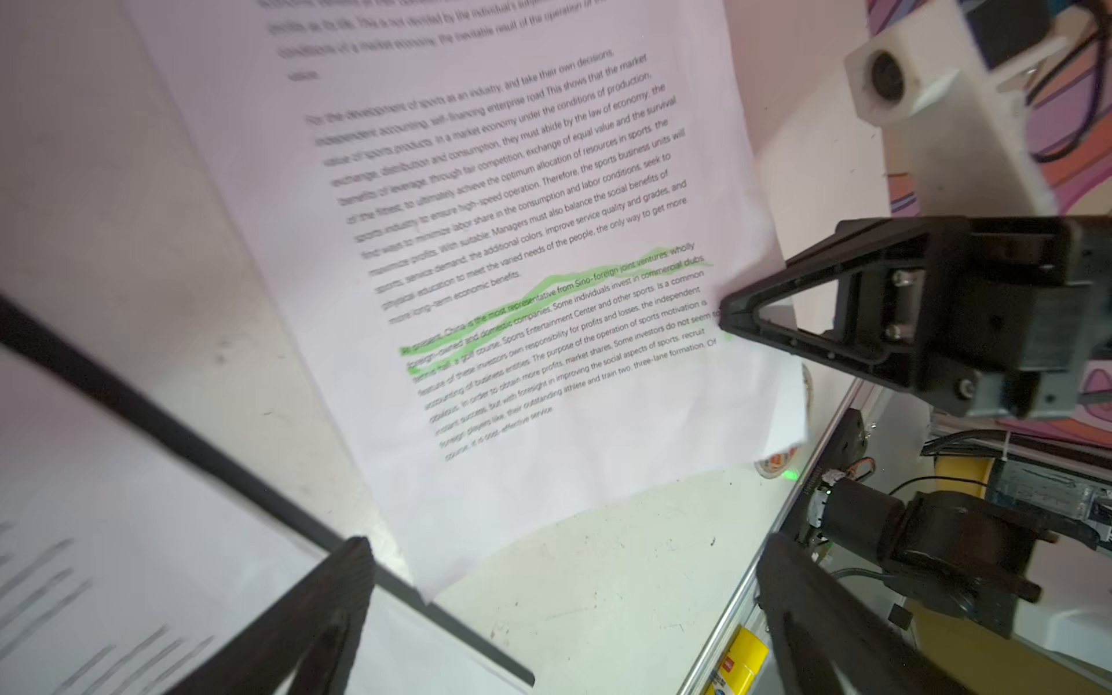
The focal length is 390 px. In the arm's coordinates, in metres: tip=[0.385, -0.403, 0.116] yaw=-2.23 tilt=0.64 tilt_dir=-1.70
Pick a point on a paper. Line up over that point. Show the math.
Paper: at (484, 169)
Where the gripper would land: (435, 433)
Gap right in the image ≈ 0.025 m
Gap up in the image ≈ 0.108 m
Image right, in the arm's axes = (cos(yaw), sin(yaw)) = (cos(-2.23), sin(-2.23)) = (-0.612, -0.790)
Image up, in the arm's axes = (-sin(yaw), cos(yaw)) = (0.790, -0.612)
Move = gap right × image right + gap up × image up = 0.025 × (-0.612, -0.790) + 0.108 × (0.790, -0.612) = (0.070, -0.086) m
Goal = tip + move = (0.385, -0.403) + (0.070, -0.086) = (0.455, -0.489) m
Length of the move = √(0.070² + (-0.086)²) = 0.111 m
Lined up before moving (within 0.02 m)? 0.111 ≥ 0.02, so no
